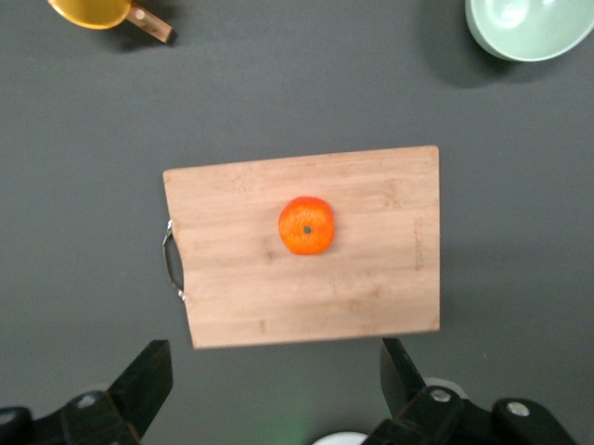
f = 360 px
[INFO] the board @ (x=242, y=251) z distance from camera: 45 centimeters.
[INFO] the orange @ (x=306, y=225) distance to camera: 39 centimeters.
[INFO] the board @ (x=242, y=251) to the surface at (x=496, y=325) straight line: 35 centimeters.
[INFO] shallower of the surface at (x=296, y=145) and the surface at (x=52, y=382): The surface at (x=296, y=145).
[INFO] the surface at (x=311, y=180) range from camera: 43 centimeters.
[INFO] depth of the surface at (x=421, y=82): 42 centimeters.
